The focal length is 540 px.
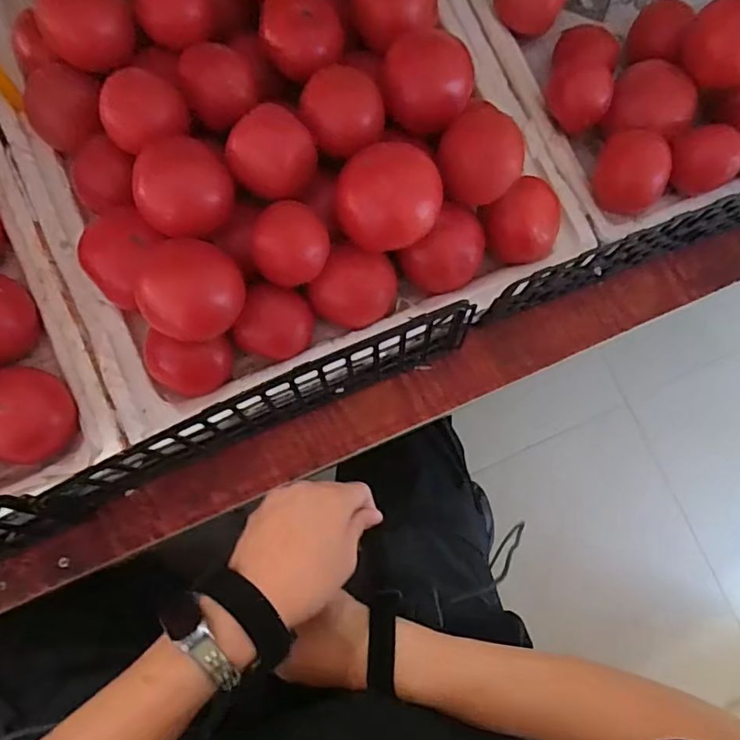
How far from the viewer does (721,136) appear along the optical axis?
1.547 feet

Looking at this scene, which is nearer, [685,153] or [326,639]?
[326,639]

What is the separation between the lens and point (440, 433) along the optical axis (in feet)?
2.131

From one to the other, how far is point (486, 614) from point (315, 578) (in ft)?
0.743

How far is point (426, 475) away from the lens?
0.596 metres

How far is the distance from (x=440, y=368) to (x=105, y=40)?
15.51 inches

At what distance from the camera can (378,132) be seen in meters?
0.465

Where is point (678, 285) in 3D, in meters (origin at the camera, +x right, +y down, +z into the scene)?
(0.331, -0.089, 0.567)

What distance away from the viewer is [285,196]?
0.459 meters

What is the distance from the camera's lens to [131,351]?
0.481 meters

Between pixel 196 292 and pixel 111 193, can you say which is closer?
pixel 196 292

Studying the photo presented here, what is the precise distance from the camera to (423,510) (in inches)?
22.82

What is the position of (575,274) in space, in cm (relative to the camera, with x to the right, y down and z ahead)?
(18.9, -8.5, 49.1)

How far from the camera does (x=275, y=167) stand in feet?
1.465

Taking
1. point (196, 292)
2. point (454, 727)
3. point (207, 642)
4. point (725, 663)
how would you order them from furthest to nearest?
point (725, 663) > point (196, 292) > point (454, 727) > point (207, 642)

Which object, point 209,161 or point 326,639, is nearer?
point 326,639

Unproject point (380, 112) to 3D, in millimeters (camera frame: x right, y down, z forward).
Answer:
(10, -206, 460)

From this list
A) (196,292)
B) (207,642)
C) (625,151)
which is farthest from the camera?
(625,151)

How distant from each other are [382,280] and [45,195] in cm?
30.3

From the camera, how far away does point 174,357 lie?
45.2cm

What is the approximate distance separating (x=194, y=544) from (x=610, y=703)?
15.30 inches

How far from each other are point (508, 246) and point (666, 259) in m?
0.209

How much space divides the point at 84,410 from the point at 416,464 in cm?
33.3
